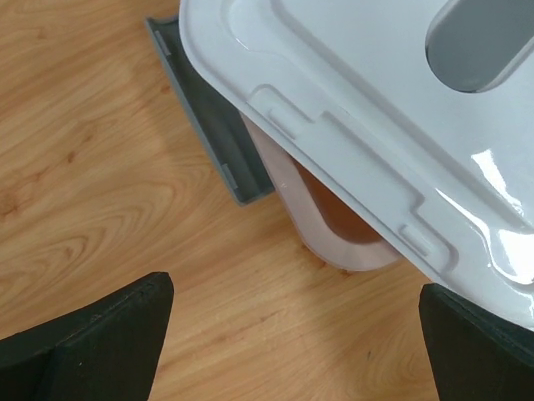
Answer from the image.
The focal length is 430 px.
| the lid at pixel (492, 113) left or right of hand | right |
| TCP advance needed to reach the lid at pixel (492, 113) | 64 mm |
